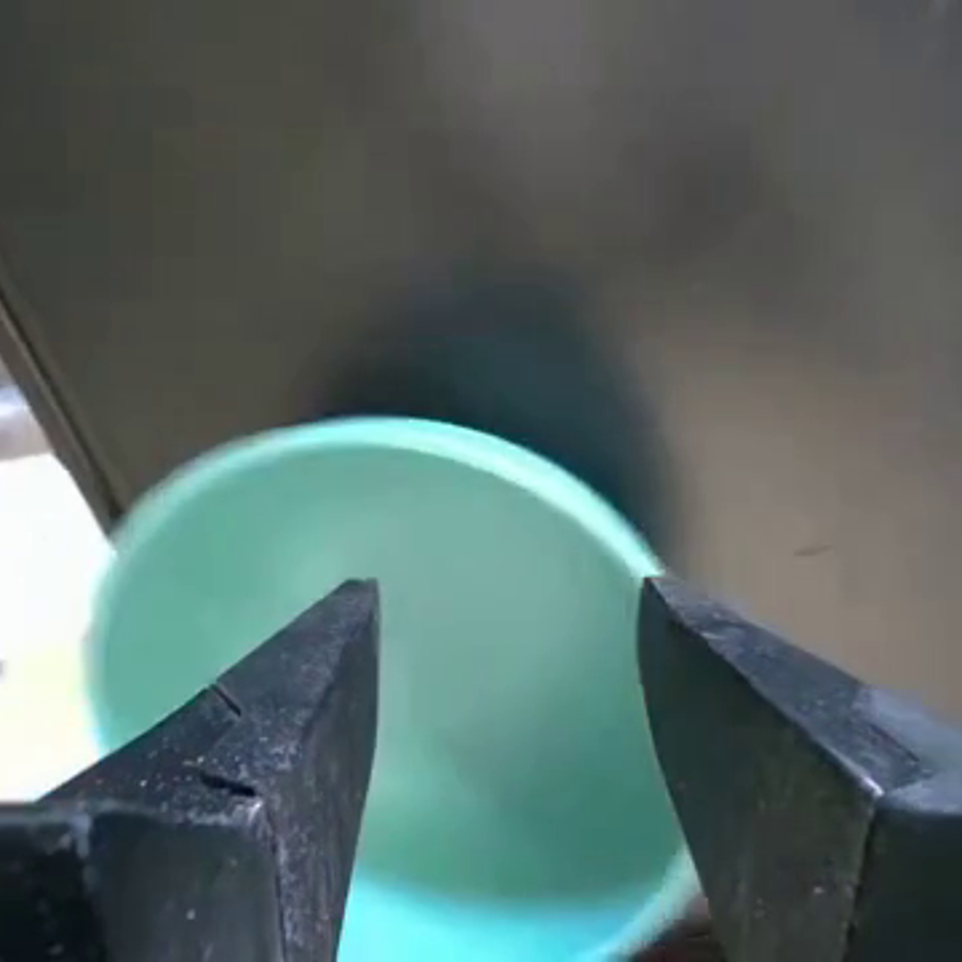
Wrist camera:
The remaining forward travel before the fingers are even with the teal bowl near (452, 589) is 4.3 in.
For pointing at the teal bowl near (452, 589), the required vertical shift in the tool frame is down.
